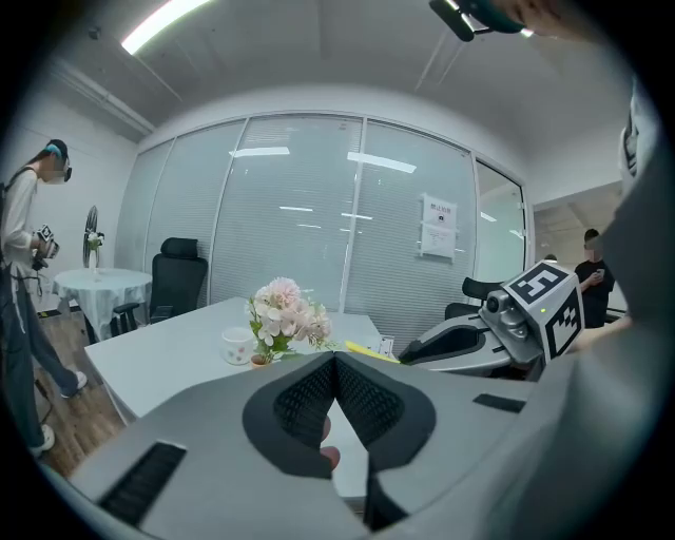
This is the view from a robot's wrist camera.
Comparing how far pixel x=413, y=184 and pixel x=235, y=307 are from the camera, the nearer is pixel x=235, y=307.
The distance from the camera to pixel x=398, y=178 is 44.0 inches.
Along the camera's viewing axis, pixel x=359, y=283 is 45.3 inches out.
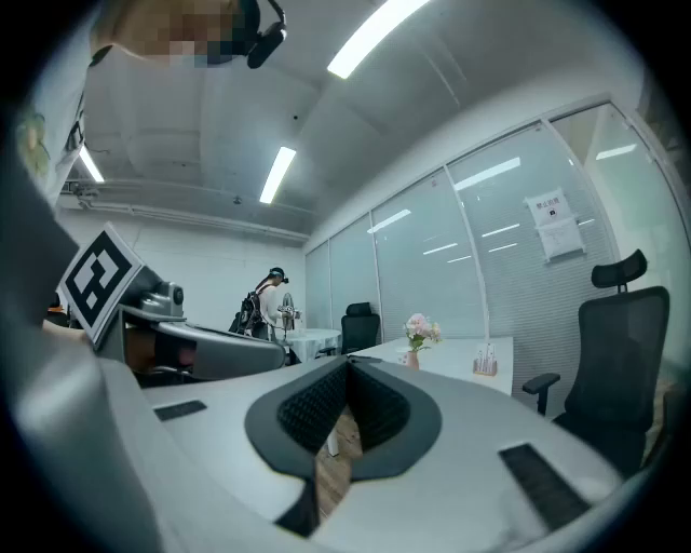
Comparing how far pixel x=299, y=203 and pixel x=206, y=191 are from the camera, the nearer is pixel x=206, y=191.
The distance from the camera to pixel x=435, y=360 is 32.6 inches.
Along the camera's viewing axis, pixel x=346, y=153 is 91.5 inches out.
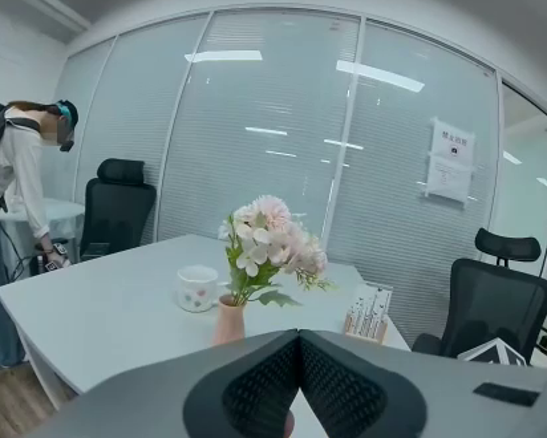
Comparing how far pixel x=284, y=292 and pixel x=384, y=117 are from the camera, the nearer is pixel x=284, y=292.
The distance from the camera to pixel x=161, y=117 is 49.8 inches.
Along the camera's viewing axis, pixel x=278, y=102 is 43.9 inches out.
